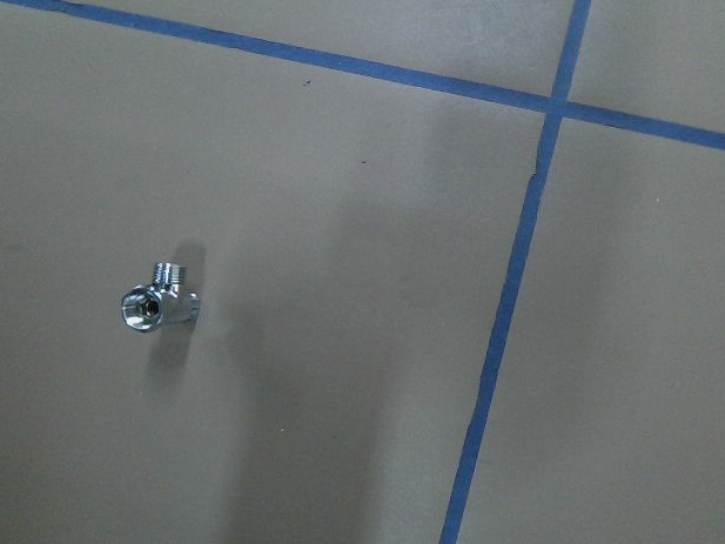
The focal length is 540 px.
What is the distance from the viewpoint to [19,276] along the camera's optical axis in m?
0.38

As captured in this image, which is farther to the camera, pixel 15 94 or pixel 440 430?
pixel 15 94

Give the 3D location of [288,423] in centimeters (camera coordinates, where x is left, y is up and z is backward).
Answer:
(4.8, -9.8, -35.2)

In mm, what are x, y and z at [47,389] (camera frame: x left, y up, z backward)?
(214, -80, -371)

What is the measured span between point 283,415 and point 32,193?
232 millimetres

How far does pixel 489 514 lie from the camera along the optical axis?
1.102 ft

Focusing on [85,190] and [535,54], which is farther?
[85,190]

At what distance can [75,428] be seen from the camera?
0.37 meters

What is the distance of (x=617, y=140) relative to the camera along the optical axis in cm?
33.6

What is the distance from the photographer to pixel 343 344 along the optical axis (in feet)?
1.15

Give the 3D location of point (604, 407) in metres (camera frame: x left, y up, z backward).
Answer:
(-0.148, -0.083, -0.331)

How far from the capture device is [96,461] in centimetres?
36.5

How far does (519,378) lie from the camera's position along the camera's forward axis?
0.34 m

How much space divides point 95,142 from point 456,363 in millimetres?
284

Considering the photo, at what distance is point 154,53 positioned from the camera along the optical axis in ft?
1.22

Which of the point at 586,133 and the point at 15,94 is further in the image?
the point at 15,94

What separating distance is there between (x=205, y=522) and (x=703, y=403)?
1.053 ft

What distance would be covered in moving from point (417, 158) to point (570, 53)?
0.12 metres

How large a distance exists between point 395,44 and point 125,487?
1.122ft

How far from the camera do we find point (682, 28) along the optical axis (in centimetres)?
33.4

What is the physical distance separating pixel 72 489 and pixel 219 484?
0.335 ft
